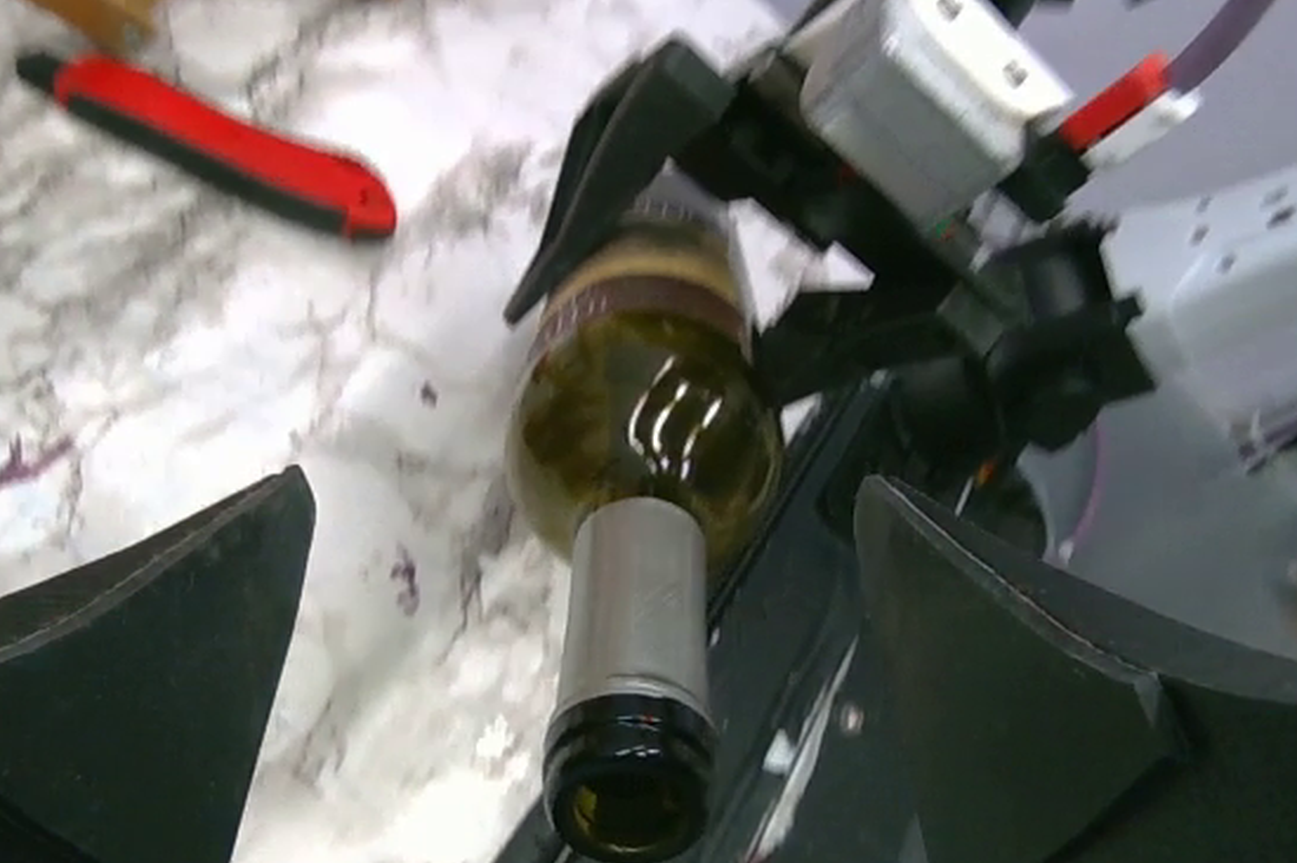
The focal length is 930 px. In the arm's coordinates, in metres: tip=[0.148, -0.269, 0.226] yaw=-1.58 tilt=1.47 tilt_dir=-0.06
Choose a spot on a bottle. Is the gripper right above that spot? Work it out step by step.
Bottle: pixel (644, 451)
Where the gripper would land: (303, 753)
Error right in the picture: about 0.035 m
Error up in the picture: about 0.037 m
Picture right, in the arm's axes = (cos(yaw), sin(yaw)) = (cos(-1.58), sin(-1.58)) = (-0.009, -1.000)
Picture up, in the arm's axes = (-sin(yaw), cos(yaw)) = (1.000, -0.009)
Move = error right * picture right + error up * picture up = 0.035 * (-0.009, -1.000) + 0.037 * (1.000, -0.009) = (0.037, -0.035) m
Target = tip + move = (0.148, -0.269) + (0.037, -0.035) = (0.185, -0.304) m
Distance to move = sqrt(0.037^2 + (-0.035)^2) = 0.051 m
Lined up (within 0.02 m)? 0.051 >= 0.02, so no
